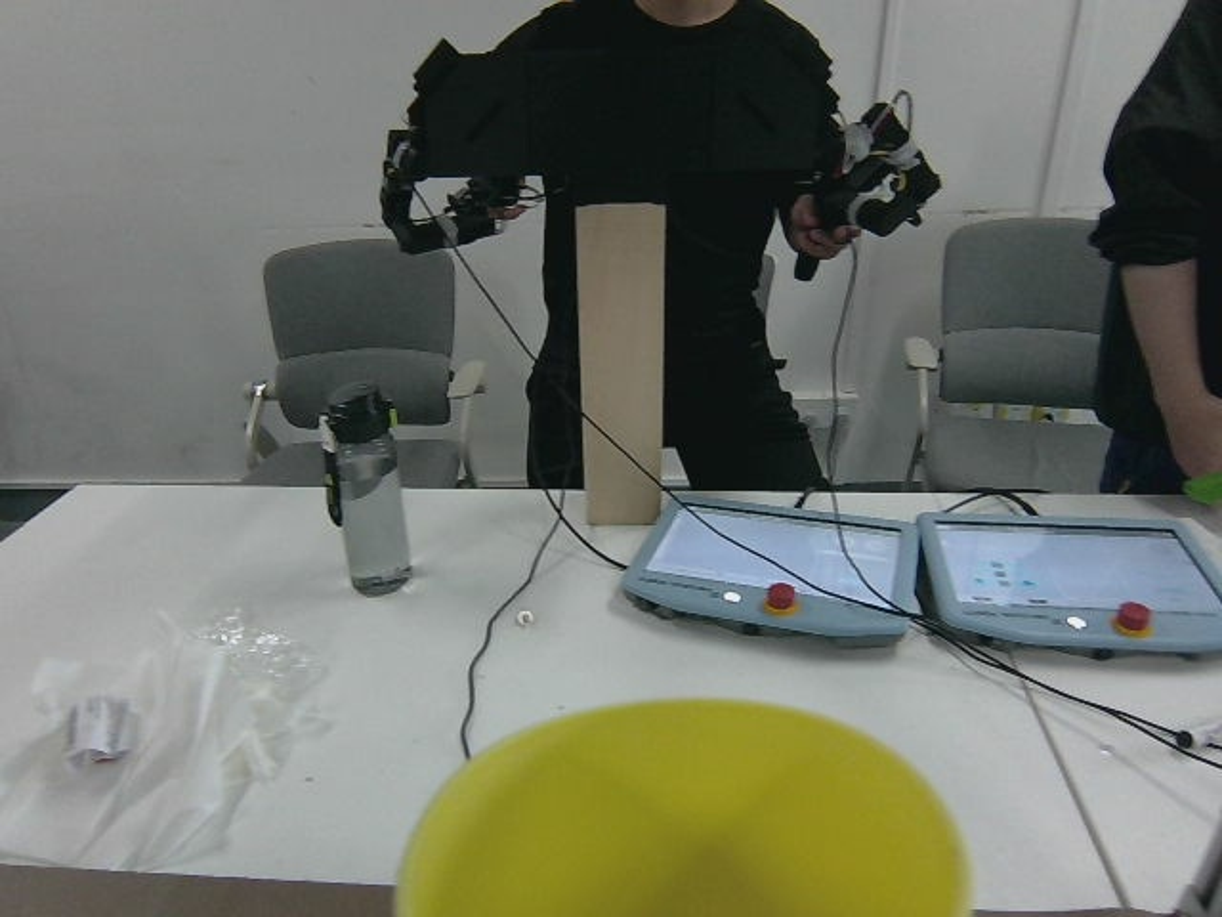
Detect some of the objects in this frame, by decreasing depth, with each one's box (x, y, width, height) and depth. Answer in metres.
gray office chair: [905, 218, 204, 275]; 2.133 m
gray office chair: [242, 239, 241, 248]; 2.045 m
wooden board: [577, 203, 87, 320]; 0.968 m
clear water bottle: [323, 382, 89, 214]; 0.940 m
clear plastic bag: [0, 609, 325, 260]; 0.788 m

